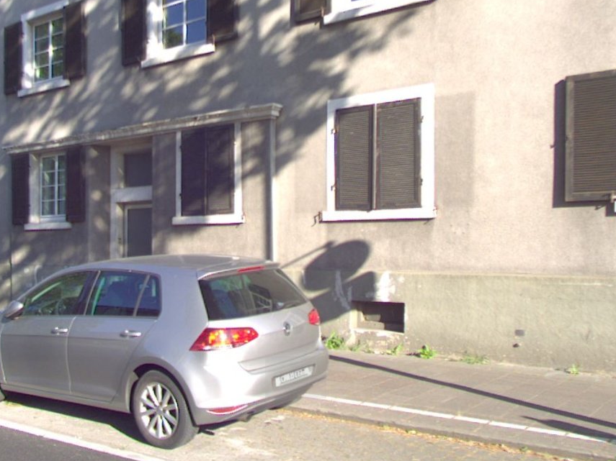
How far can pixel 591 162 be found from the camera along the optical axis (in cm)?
885

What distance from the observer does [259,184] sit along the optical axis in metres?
11.2

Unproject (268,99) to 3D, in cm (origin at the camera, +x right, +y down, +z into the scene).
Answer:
(-64, -198, 1129)

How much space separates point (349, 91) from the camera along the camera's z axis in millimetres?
10568

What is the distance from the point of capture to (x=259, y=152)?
36.7ft

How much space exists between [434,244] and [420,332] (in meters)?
1.16

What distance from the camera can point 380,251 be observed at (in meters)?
10.2

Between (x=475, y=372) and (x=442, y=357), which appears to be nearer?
(x=475, y=372)

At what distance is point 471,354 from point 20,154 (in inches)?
390

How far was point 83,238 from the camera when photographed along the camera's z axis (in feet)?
43.8

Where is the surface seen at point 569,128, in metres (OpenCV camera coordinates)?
(2.97, -1.15, 8.98)

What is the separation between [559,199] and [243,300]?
4.99 metres

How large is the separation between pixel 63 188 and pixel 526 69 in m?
9.38

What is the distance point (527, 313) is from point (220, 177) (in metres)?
5.00

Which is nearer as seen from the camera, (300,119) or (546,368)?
(546,368)

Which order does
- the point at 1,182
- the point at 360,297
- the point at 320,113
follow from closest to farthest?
the point at 360,297 < the point at 320,113 < the point at 1,182

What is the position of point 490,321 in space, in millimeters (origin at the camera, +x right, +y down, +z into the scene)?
(2221, 1109, 9389)

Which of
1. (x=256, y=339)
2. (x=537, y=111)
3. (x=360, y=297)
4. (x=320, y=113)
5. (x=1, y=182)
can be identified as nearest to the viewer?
(x=256, y=339)

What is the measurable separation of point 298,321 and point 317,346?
0.40 meters

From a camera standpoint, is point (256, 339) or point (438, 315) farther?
point (438, 315)

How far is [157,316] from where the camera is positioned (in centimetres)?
551

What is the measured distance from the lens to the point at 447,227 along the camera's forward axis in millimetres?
9736

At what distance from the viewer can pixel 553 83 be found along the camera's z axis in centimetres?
911
